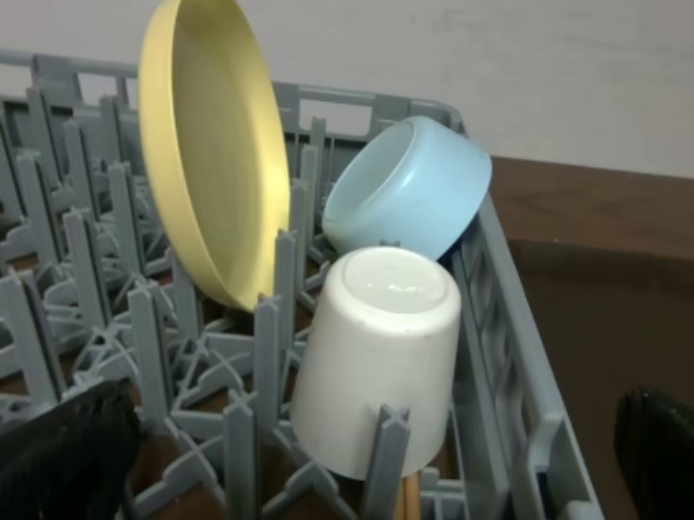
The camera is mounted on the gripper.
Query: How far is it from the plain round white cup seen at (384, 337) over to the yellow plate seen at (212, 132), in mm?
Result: Approx. 186 mm
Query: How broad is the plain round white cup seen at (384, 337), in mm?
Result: Approx. 63 mm
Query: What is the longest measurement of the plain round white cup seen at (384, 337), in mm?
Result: Approx. 100 mm
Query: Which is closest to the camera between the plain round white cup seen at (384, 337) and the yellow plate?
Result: The plain round white cup
